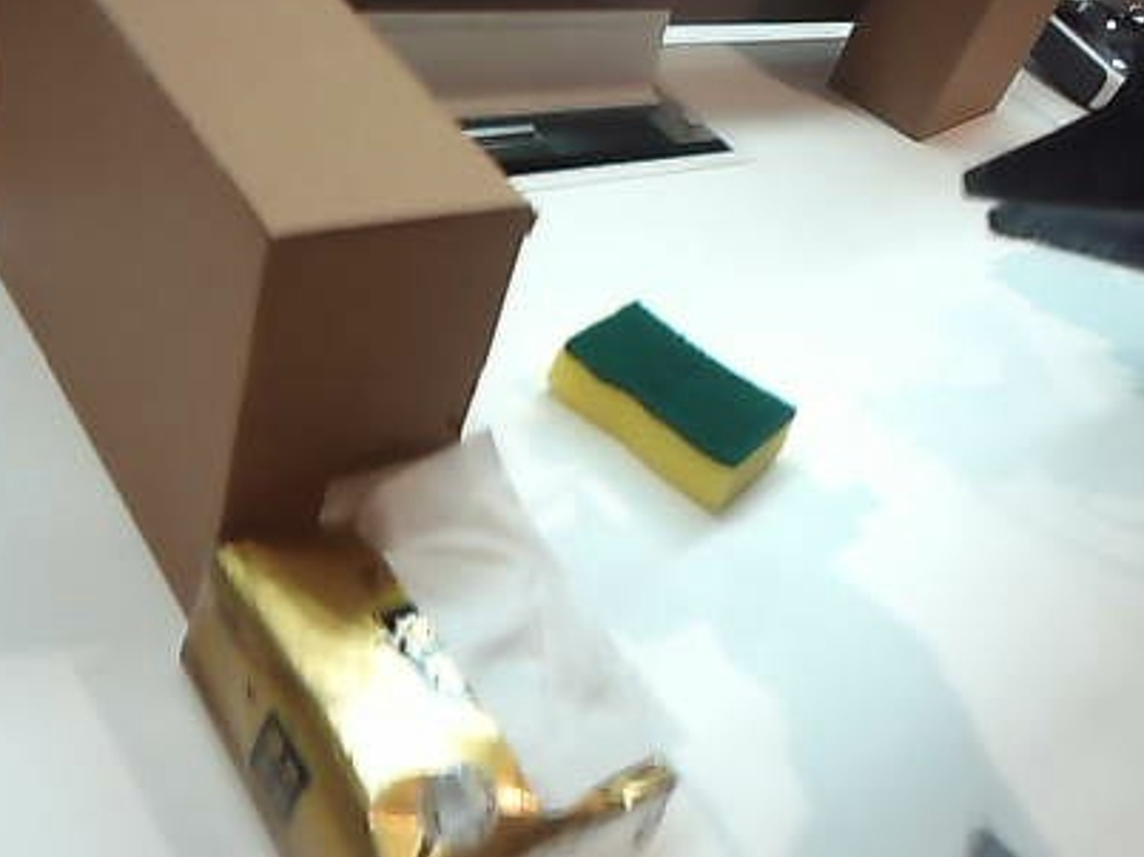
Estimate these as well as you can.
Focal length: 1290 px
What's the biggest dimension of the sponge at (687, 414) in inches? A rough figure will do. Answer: I'd put the sponge at (687, 414) at 4in.
